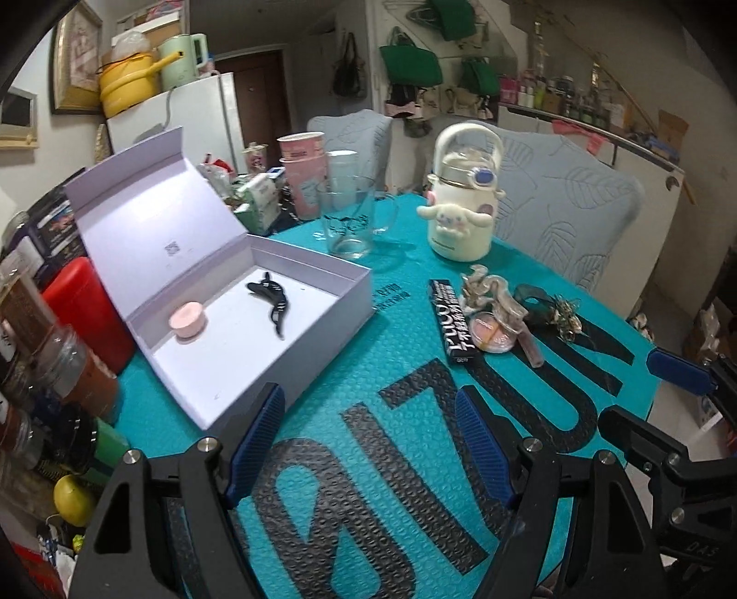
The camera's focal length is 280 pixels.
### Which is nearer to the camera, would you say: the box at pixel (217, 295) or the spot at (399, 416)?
the spot at (399, 416)

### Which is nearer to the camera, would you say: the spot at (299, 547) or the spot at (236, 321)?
the spot at (299, 547)

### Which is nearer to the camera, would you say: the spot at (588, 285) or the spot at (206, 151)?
the spot at (588, 285)

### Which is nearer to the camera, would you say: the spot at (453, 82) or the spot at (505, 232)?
the spot at (505, 232)

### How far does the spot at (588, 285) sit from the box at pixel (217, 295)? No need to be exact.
60 cm

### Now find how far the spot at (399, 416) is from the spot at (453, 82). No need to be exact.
263 cm

